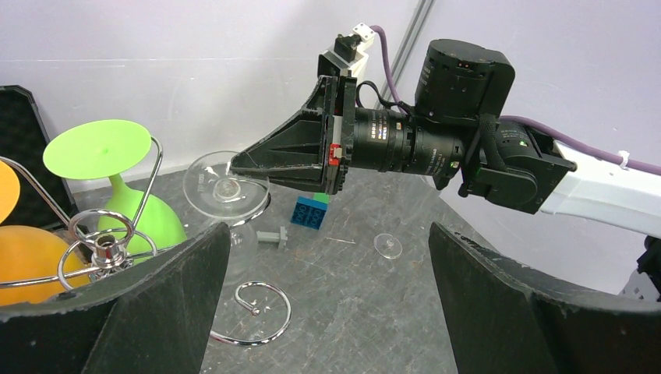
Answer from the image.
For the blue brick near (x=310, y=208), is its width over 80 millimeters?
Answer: no
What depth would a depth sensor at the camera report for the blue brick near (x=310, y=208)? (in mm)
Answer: Depth: 693 millimeters.
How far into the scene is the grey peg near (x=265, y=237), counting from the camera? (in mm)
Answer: The camera is 649 millimeters from the grey peg near (x=265, y=237).
